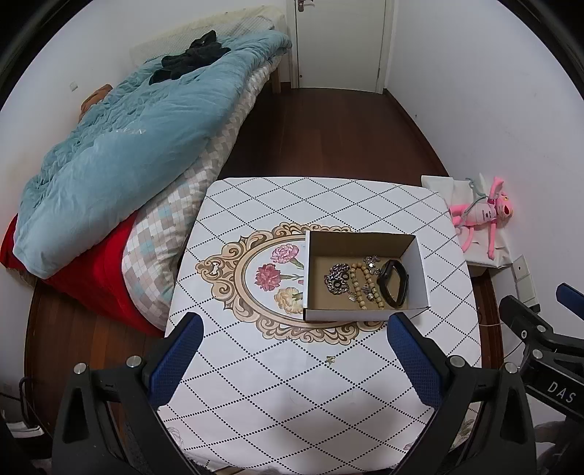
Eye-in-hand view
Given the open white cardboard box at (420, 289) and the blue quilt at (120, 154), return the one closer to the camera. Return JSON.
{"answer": "open white cardboard box"}
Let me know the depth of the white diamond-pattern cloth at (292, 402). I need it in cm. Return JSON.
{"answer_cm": 26.4}
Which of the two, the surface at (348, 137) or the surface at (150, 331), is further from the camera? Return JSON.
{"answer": "surface at (348, 137)"}
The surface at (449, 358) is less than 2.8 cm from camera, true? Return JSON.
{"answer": false}
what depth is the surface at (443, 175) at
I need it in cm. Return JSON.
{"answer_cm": 106.0}
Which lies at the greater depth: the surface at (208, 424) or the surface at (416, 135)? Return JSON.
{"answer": "surface at (416, 135)"}
